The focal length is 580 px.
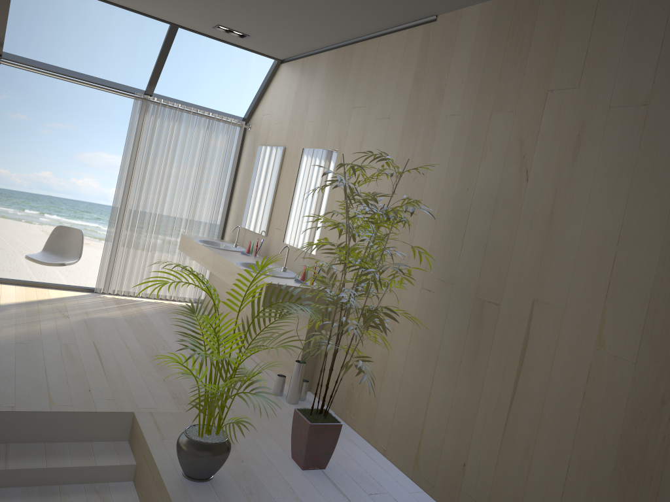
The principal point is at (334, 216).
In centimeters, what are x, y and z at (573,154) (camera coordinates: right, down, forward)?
(110, -28, 267)

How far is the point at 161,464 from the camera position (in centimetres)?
281

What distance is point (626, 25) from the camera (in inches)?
100

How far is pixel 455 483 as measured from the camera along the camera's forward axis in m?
2.94

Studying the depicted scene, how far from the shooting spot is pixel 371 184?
161 inches

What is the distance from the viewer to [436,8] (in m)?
3.66

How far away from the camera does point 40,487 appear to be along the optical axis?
2.86m

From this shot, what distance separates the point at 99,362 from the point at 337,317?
66.2 inches

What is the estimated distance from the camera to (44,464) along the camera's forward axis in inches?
114

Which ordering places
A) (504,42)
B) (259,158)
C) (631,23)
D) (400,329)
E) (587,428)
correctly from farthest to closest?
(259,158) → (400,329) → (504,42) → (631,23) → (587,428)

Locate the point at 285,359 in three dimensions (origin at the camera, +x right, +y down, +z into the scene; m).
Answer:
(-0.38, 1.11, 4.47)

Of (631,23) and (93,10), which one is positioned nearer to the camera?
(631,23)

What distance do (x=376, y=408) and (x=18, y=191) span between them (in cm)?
1385

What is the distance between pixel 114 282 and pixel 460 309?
410 cm

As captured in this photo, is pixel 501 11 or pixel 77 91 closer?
pixel 501 11

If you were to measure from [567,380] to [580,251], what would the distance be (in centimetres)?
56

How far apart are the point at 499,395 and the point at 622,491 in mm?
685

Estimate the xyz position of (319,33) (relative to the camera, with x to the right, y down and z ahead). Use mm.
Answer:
(-126, -1496, 4741)

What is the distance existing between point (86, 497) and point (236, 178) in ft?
13.5

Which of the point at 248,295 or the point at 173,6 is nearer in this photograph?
the point at 248,295

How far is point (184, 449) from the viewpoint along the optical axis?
266 centimetres

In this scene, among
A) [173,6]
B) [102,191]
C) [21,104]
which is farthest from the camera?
[102,191]

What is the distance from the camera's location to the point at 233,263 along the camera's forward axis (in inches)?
184
